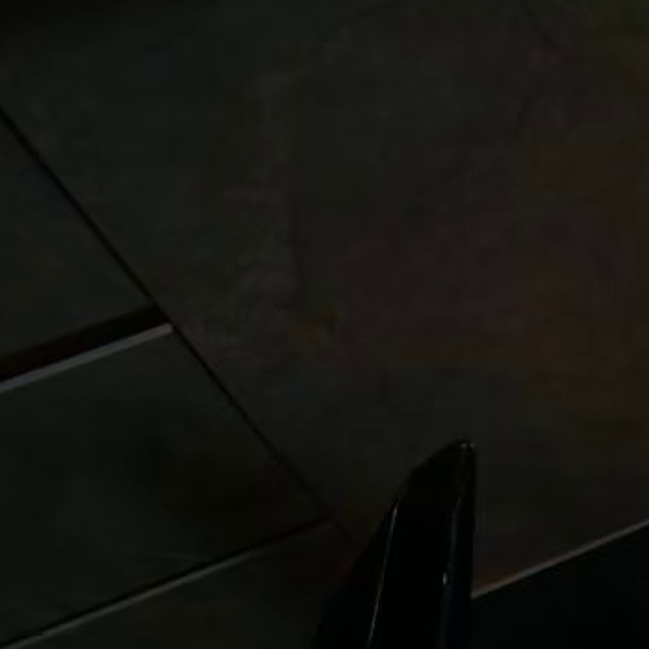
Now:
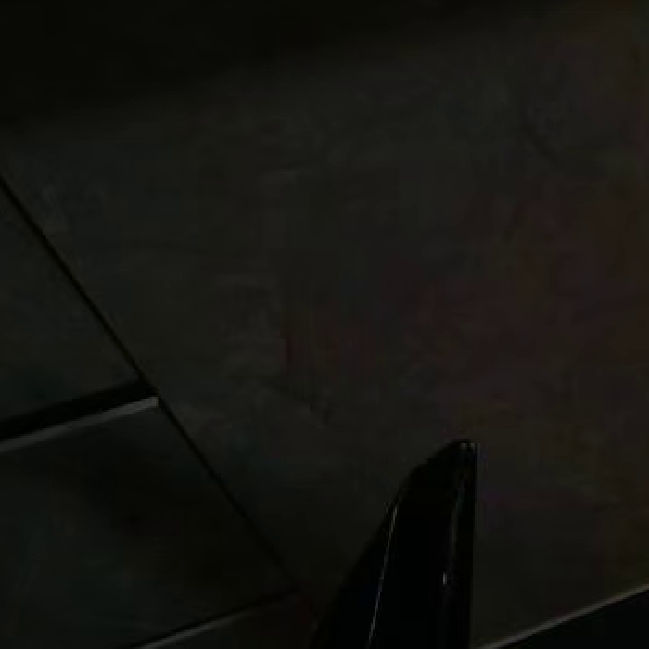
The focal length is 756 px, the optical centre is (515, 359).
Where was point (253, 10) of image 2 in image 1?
out of view
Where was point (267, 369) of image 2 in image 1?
[280, 291]
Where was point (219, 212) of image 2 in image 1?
[214, 122]
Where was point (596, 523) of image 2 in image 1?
[624, 444]
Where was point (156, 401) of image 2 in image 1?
[170, 328]
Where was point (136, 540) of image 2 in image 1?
[167, 471]
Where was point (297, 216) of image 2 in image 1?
[295, 123]
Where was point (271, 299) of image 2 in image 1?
[277, 215]
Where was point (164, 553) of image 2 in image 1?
[195, 483]
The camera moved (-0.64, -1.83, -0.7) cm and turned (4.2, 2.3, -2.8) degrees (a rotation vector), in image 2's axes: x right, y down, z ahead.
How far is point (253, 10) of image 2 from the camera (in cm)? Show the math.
In image 1: out of view, so can't triangulate
Estimated depth ≈ 25.7 cm
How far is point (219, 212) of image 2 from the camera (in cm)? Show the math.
In image 1: (214, 122)
Lens distortion: small
Without the rotation = (214, 122) rotated by (-4.2, -2.3, 2.8) degrees = (196, 163)
Disparity in y = 163 − 212 = -49 px
Pixels from centre = 163 − 359 = -196 px
Depth = (focal length × move down − pixels from centre × move ahead) / disparity = (756 × (-1.83) − (-196) × (-0.7)) / (-49) = (-1383.48 − 137.2) / (-49) = -1520.68 / (-49) = 31.0 cm
